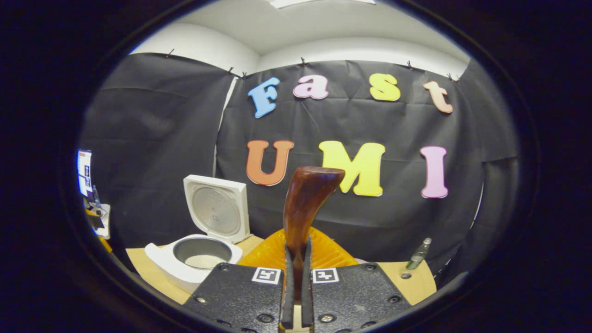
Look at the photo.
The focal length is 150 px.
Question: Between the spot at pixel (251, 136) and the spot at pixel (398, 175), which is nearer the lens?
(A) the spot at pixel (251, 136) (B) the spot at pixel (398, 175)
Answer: (B)

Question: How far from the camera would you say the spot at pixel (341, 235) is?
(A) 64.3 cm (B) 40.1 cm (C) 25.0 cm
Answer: (A)

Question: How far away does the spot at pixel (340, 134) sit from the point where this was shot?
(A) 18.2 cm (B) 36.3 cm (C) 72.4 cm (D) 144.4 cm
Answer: (C)

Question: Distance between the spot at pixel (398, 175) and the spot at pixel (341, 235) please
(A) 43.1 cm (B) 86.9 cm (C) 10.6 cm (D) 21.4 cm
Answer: (A)

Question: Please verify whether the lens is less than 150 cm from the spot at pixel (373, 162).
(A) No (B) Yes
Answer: (B)

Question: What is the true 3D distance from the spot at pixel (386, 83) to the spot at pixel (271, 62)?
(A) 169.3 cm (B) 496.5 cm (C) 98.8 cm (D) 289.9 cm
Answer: (C)

